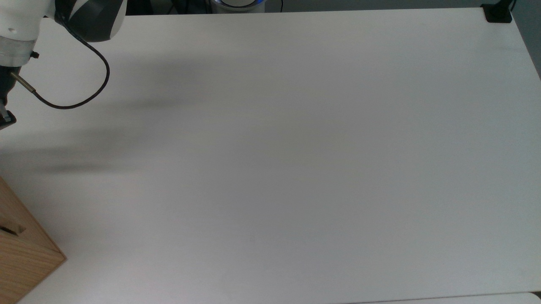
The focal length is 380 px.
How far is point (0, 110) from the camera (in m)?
0.585
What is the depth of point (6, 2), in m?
0.482
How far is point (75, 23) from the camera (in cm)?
58.4
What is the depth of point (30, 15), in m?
0.510
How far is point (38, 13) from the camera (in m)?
0.516
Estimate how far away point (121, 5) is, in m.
0.602
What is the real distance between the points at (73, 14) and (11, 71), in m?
0.126
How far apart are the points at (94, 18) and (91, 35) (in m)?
0.033
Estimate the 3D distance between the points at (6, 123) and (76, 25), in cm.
18.8
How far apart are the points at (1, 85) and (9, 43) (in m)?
0.081
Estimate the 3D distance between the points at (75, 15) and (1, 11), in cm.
10.4
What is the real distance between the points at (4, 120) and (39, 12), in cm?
18.5
